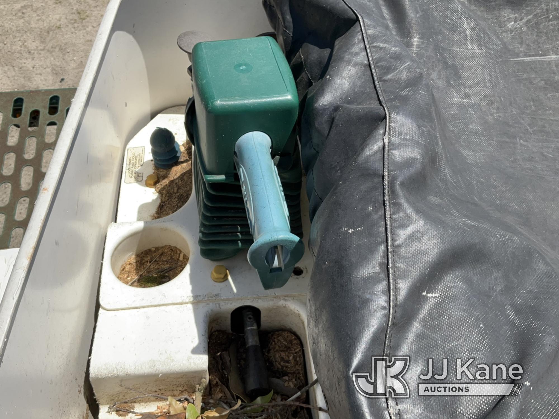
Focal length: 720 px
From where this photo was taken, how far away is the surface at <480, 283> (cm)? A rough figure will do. 59 cm.
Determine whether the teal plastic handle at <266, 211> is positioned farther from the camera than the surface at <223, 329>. No.
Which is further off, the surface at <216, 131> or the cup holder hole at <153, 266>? The cup holder hole at <153, 266>.
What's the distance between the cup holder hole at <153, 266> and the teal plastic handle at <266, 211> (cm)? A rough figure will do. 31 cm.
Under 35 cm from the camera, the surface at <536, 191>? No.
